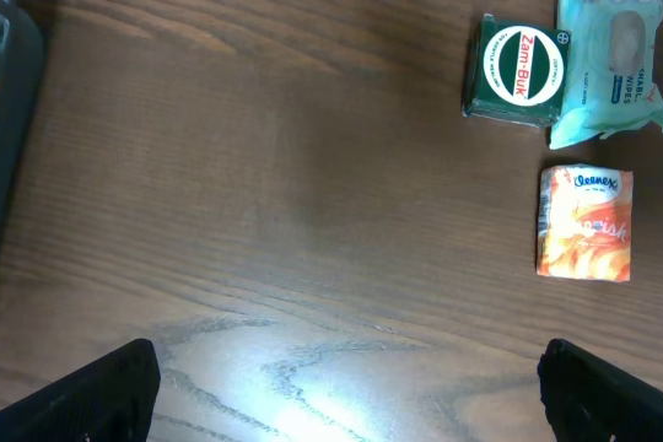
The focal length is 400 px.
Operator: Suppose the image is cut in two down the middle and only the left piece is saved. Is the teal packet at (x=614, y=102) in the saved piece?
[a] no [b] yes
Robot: a
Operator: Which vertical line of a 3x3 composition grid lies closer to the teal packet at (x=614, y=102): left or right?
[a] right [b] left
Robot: a
